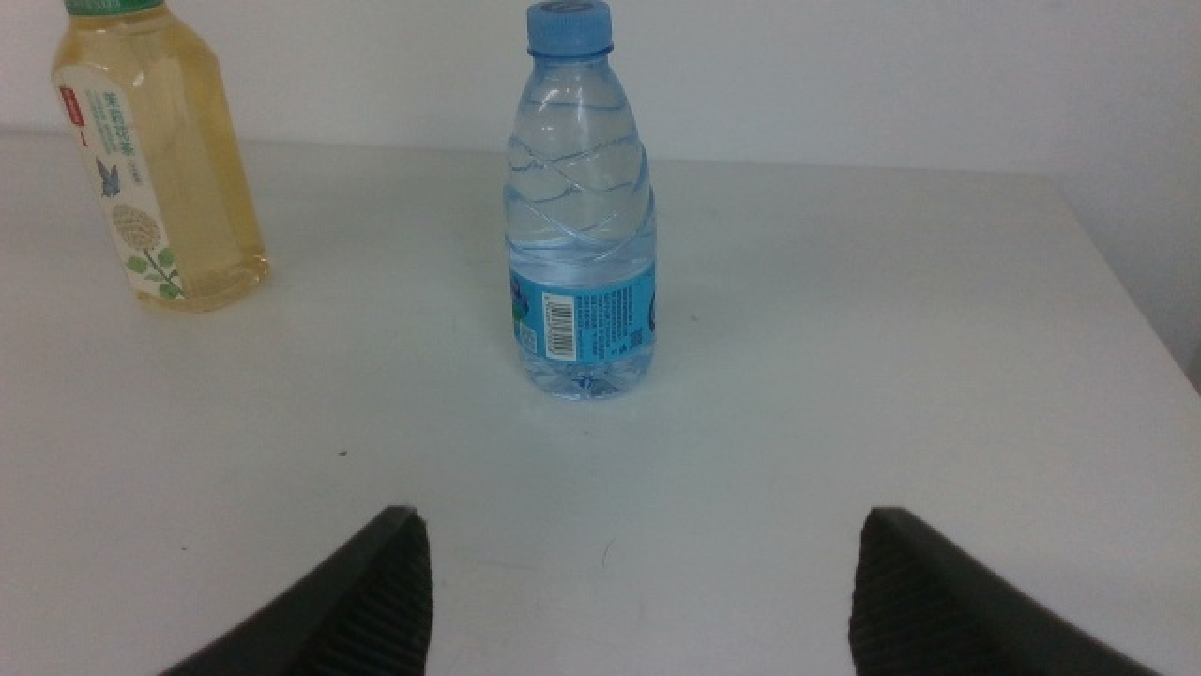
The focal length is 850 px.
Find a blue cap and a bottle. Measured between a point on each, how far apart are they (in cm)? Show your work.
Blue cap: at (556, 29), depth ≈ 31.0 cm
Bottle: at (577, 186), depth ≈ 33.0 cm
Difference across the image ≈ 5.4 cm
Depth difference = 33.0 − 31.0 = 2.0 cm
Straight-line distance = √(difference across the image² + depth difference²) = √(5.4² + 2.0²) = 5.8 cm
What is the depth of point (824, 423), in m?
0.380
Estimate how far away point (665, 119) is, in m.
0.623
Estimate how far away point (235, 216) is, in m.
0.459
